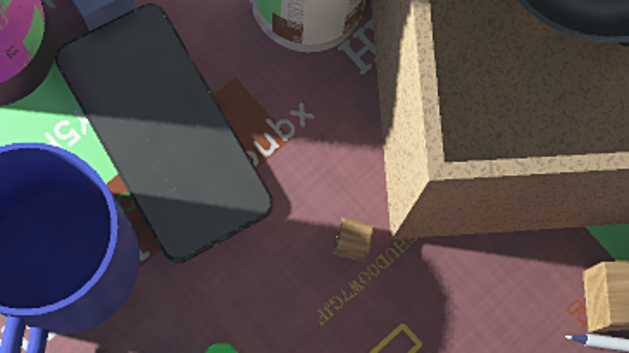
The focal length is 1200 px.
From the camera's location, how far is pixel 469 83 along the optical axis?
0.743 meters

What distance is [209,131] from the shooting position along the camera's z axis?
72.4 cm

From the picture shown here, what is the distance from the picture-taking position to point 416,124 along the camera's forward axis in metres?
0.588

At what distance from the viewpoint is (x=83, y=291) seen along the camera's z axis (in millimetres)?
602

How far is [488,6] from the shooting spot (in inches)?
29.68

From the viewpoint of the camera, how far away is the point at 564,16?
620 mm

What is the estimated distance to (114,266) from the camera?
0.624 metres

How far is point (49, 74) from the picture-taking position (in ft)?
2.414
